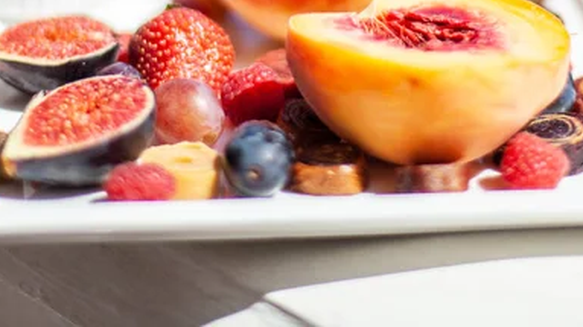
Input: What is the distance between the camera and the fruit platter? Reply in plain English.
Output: Seen from the camera, the fruit platter lies at a depth of 52.5 centimetres.
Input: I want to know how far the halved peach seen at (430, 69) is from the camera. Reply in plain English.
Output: The image puts the halved peach seen at (430, 69) at a depth of 47.4 centimetres.
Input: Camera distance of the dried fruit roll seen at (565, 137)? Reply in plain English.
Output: Looking through the camera, the dried fruit roll seen at (565, 137) is about 49.6 centimetres away.
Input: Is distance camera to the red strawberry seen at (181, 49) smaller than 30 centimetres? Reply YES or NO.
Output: NO
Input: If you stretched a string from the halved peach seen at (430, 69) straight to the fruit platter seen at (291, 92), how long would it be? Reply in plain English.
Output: Going straight from the halved peach seen at (430, 69) to the fruit platter seen at (291, 92) covers 6.3 centimetres.
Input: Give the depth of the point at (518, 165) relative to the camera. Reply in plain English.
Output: The image puts the point at (518, 165) at a depth of 48.3 centimetres.
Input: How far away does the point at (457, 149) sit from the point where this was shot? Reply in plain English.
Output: The scene depth at the point at (457, 149) is 48.9 centimetres.
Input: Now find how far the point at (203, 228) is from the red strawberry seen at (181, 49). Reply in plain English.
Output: The real-world distance between the red strawberry seen at (181, 49) and the point at (203, 228) is approximately 9.6 centimetres.
